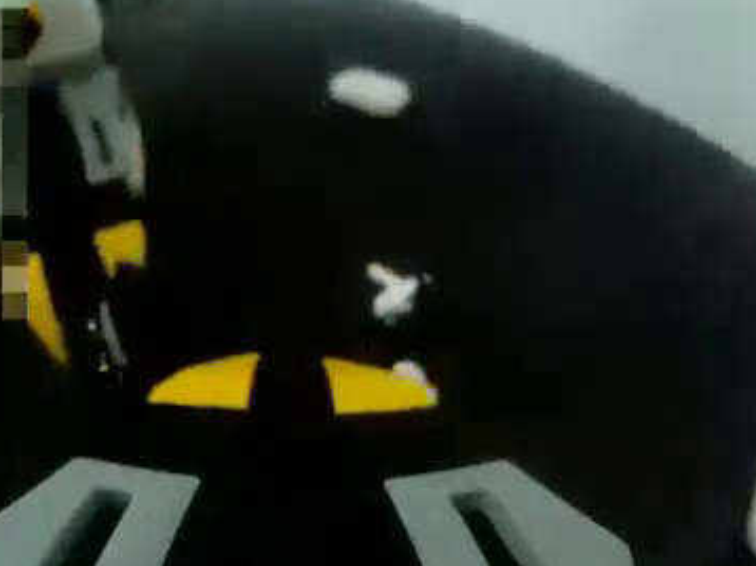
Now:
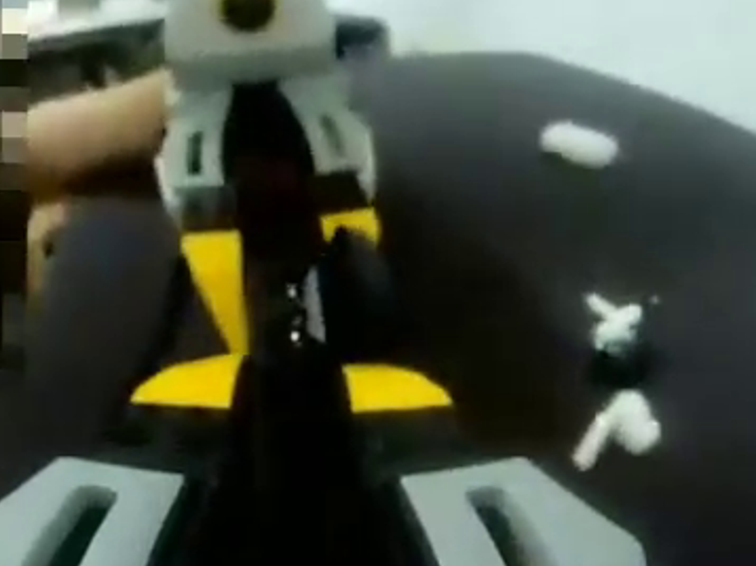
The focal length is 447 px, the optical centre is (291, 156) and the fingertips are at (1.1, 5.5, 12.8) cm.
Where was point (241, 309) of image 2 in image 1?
[59, 334]
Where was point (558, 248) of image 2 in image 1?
[343, 213]
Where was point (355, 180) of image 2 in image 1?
[124, 185]
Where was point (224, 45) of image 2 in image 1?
out of view
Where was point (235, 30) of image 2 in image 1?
[6, 57]
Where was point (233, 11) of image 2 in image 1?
[5, 39]
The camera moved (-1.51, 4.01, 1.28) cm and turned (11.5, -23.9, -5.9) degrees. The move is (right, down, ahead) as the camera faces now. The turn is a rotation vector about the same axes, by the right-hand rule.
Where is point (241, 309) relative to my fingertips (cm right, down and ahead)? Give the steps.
Same point in image 1: (59, 334)
Lens distortion: too large to triangulate
Depth ≈ 14.3 cm
Right of the camera ≈ -1.7 cm
Down from the camera ≈ 5.1 cm
Offset = (right, down, depth) − fingertips = (-1.7, 5.1, 14.3) − (1.1, 5.5, 12.8) = (-2.8, -0.4, 1.5) cm
Would closing now pinch that exact spot? no
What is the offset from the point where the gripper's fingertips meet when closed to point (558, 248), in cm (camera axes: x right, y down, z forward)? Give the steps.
Same point in image 1: (343, 213)
Lens distortion: too large to triangulate
Depth ≈ 19.2 cm
Right of the camera ≈ 13.4 cm
Down from the camera ≈ 4.6 cm
Offset = (right, down, depth) − fingertips = (13.4, 4.6, 19.2) − (1.1, 5.5, 12.8) = (12.3, -0.9, 6.4) cm
Would closing now pinch that exact spot? no
